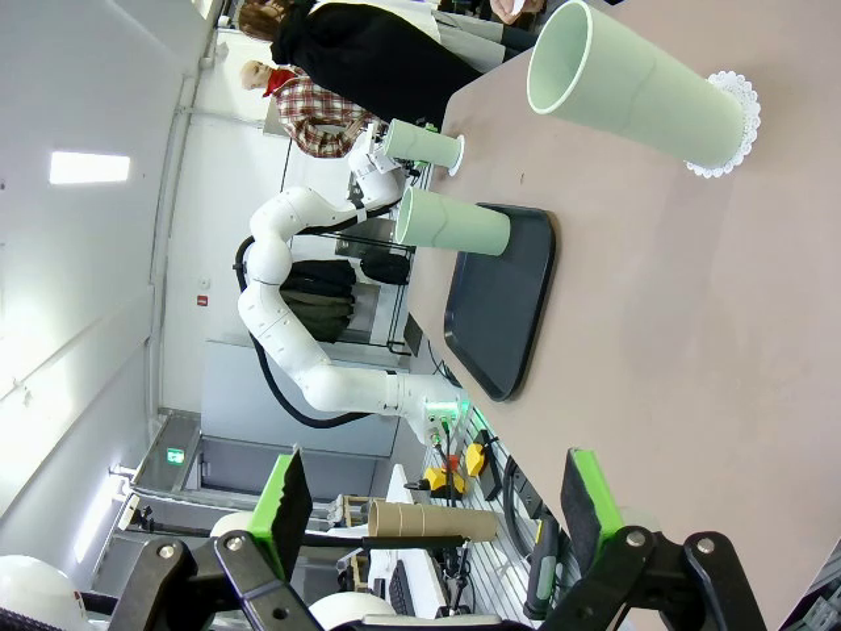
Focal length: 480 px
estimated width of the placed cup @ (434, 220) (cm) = 7
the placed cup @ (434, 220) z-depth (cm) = 65
